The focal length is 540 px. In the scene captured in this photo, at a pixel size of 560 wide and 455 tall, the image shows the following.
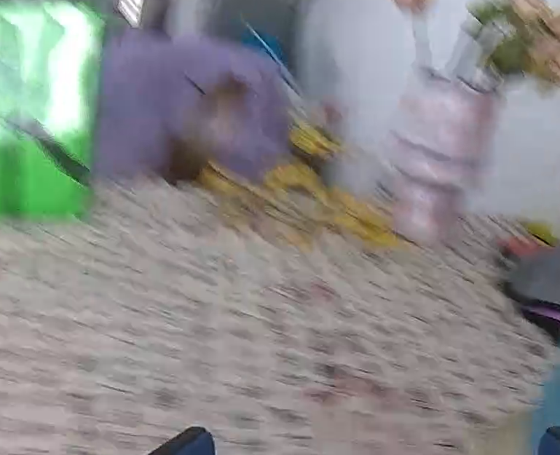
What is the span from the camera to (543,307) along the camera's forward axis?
558mm

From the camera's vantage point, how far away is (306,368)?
17.73 inches

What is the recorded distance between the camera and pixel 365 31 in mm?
2039

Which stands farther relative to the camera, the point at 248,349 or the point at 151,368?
the point at 248,349

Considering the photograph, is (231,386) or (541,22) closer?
(231,386)

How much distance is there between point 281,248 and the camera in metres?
0.666

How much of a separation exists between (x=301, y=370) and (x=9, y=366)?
0.809ft

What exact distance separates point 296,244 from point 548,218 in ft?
1.876

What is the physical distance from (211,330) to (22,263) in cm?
23.6

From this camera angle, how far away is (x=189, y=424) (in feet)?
1.210

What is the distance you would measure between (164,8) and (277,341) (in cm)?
455.8

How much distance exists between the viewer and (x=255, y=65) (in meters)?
1.282

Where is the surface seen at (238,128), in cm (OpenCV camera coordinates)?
(-10.2, -23.5, 128.4)

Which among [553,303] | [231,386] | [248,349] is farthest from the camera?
[553,303]

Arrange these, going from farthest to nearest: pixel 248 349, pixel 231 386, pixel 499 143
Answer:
1. pixel 499 143
2. pixel 248 349
3. pixel 231 386

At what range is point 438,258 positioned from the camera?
71.5 centimetres

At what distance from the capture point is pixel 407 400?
424mm

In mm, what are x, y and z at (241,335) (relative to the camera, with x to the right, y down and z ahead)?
(-36, 96, 483)

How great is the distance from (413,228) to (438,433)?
0.404m

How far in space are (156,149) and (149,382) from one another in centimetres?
93.5

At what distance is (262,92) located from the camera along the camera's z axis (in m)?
1.268

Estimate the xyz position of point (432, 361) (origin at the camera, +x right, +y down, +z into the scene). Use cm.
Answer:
(14.1, 12.4, 48.2)

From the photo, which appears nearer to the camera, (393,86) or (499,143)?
(499,143)
